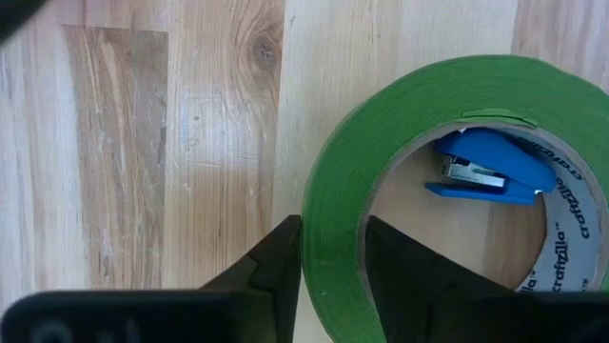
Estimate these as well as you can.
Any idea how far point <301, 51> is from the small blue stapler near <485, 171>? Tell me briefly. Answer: 7.9 centimetres or so.
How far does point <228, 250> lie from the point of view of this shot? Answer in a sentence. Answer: The camera is 12.5 centimetres from point <228, 250>.
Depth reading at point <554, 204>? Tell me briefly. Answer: 11.6 centimetres from the camera.
